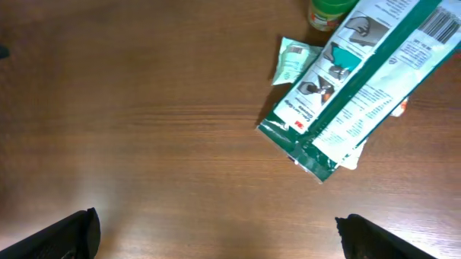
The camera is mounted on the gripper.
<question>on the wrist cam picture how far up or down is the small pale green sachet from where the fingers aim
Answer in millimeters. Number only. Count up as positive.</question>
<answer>15</answer>
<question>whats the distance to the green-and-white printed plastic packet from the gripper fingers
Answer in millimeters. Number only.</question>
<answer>349</answer>
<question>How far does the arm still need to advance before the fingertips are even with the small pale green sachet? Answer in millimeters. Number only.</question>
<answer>349</answer>
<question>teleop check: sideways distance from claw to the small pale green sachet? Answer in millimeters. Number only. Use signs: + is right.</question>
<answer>127</answer>
